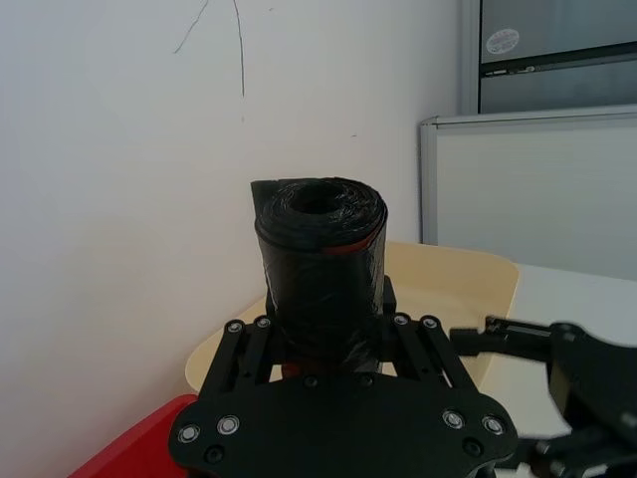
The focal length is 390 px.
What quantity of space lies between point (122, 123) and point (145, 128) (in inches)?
0.79

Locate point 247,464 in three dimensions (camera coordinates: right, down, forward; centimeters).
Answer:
(-1.7, 5.6, 9.6)

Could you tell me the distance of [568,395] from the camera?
0.179 m

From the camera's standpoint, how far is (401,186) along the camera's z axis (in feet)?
2.679

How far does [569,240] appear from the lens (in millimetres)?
813

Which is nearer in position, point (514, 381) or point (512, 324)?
point (512, 324)

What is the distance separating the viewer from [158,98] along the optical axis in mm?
320

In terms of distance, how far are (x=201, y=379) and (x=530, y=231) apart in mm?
760

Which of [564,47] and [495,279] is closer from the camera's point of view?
[495,279]

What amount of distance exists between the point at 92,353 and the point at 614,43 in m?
1.105

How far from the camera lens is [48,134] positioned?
25.7 cm

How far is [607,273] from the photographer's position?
800 mm

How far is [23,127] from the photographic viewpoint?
244 mm

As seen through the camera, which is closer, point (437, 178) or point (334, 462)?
point (334, 462)

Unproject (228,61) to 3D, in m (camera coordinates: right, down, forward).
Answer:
(-0.086, -0.172, 0.375)

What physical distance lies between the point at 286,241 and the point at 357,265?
2.4 centimetres

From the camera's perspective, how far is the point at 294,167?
49.1cm

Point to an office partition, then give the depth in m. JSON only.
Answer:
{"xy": [537, 190], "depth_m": 0.810}
